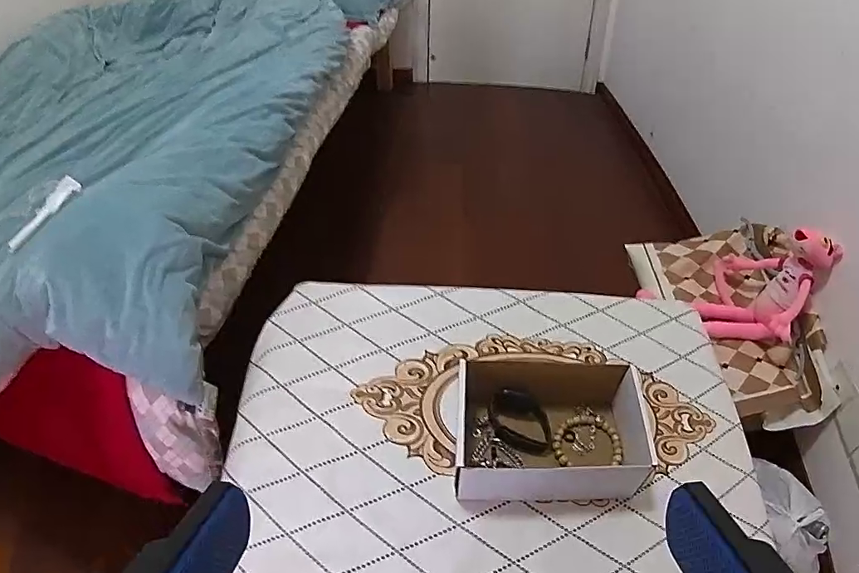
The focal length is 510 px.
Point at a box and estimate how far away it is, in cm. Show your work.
Pixel: (609, 389)
Edge pixels: (555, 500), (556, 361)
Apparent span = √((556 − 555)² + (500 − 361)²) = 139 px
True span ≈ 13.7 cm
Distance from the camera = focal length × true span / apparent span = 510 × 13.7 / 139 = 50.3 cm
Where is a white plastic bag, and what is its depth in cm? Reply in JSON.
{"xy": [798, 524], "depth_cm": 69.5}
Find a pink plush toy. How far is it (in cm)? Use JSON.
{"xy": [780, 302], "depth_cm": 85.8}
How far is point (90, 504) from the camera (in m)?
0.856
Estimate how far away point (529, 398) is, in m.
0.512
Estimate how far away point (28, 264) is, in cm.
42.4
